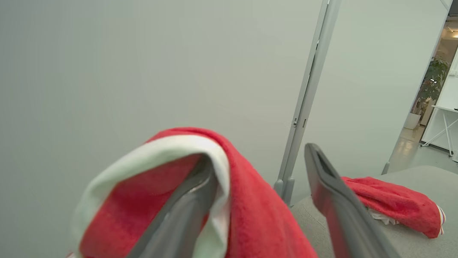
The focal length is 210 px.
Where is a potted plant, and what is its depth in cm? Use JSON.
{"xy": [431, 87], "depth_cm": 363.4}
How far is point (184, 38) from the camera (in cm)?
47.1
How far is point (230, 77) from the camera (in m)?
0.577
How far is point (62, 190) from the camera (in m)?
0.441
